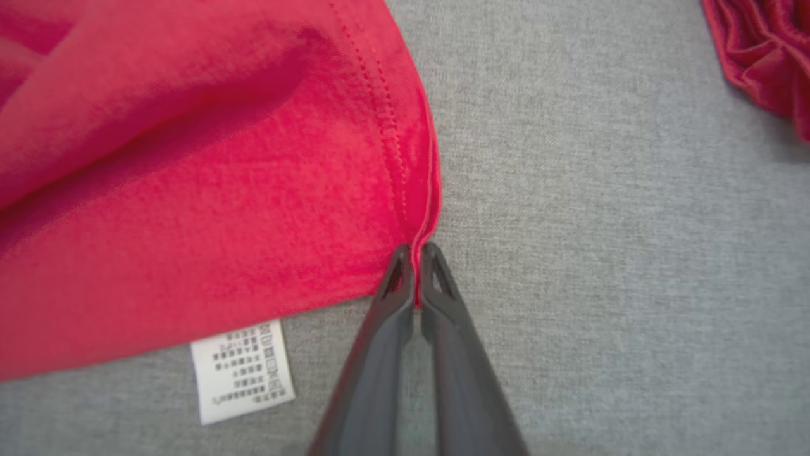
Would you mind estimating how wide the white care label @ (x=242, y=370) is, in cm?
~2.7 cm

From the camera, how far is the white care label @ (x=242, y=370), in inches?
~3.5 in

